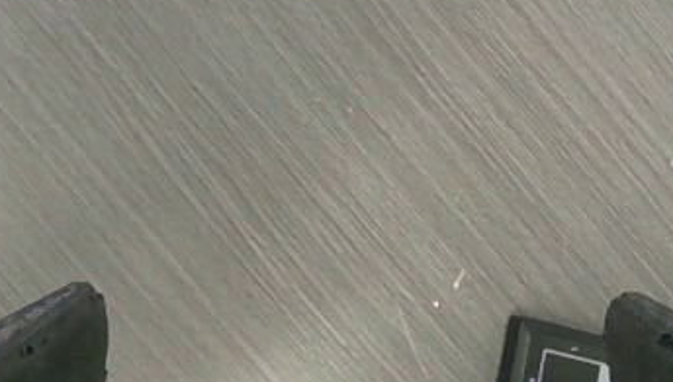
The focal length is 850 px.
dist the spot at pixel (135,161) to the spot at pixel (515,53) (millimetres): 204
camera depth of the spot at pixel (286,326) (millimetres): 399
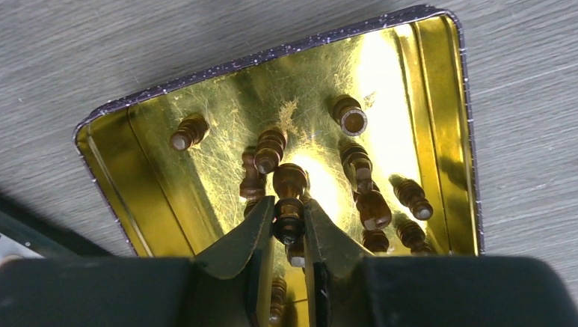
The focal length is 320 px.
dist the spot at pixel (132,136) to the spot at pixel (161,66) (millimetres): 44
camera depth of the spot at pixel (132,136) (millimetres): 191
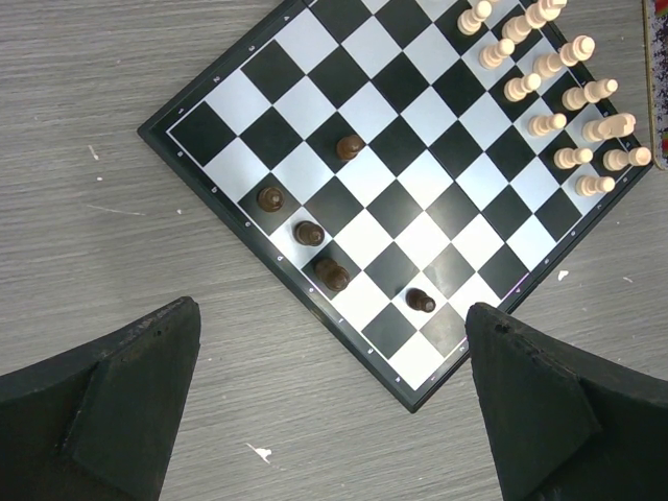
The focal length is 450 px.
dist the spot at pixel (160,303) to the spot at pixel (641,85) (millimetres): 424
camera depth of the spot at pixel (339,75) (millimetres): 312
